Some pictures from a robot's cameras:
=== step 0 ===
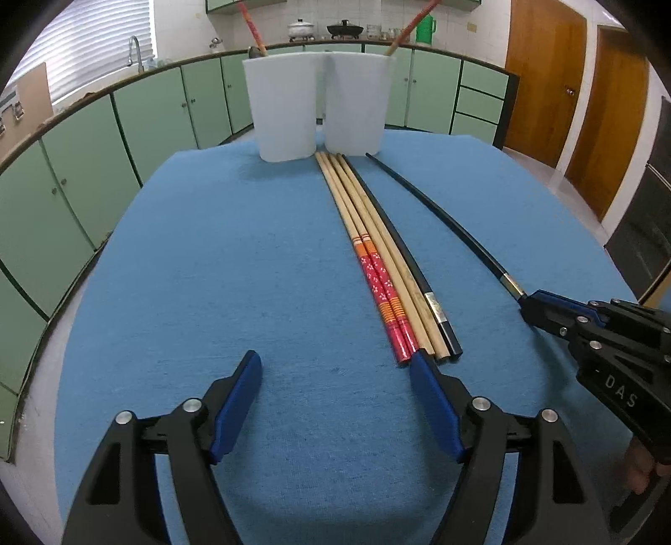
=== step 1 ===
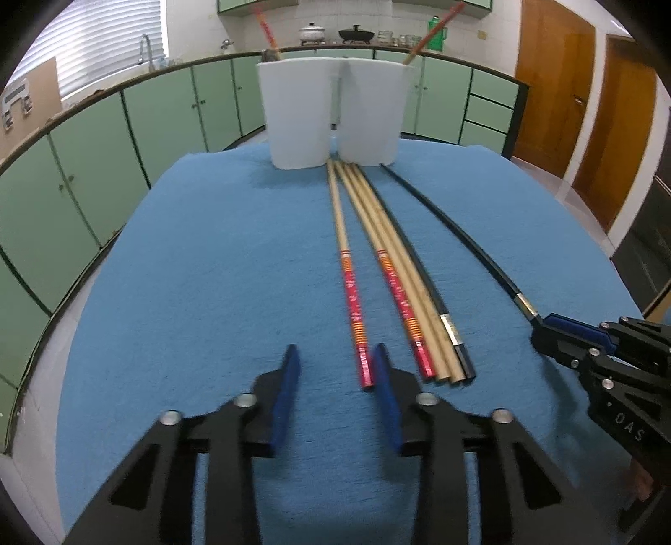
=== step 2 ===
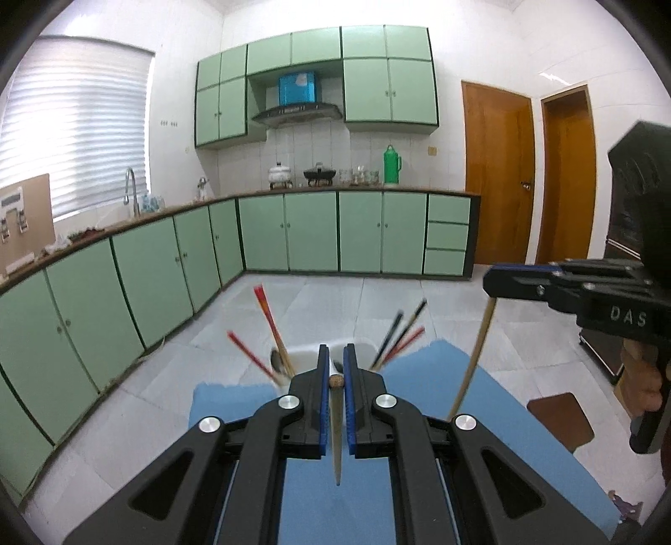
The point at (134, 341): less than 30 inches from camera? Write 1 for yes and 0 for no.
0
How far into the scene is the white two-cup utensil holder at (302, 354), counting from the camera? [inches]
13.9 inches
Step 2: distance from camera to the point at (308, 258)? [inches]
90.8 inches
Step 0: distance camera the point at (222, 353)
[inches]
4.8 inches
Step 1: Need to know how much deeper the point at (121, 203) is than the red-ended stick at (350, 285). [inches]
31.3 inches
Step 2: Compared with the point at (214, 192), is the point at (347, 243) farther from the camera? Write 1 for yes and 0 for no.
0
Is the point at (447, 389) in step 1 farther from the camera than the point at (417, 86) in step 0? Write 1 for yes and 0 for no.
0
